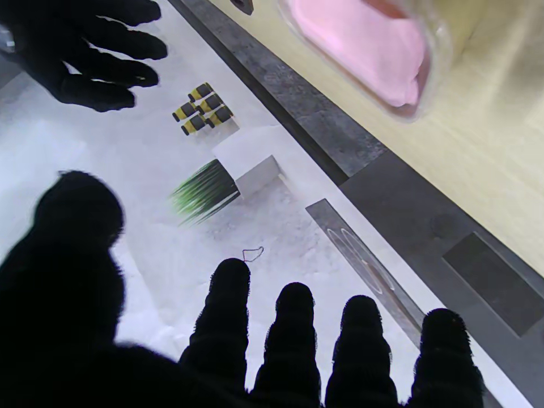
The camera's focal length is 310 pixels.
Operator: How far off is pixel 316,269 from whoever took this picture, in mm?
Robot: Around 444 mm
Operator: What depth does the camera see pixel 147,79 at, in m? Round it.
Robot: Around 0.25 m
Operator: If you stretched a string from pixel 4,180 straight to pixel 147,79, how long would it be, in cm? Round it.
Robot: Around 70 cm
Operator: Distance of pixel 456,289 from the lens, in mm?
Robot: Around 401 mm
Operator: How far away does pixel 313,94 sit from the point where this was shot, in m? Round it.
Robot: Around 0.55 m
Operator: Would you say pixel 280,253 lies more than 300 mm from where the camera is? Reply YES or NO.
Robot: YES
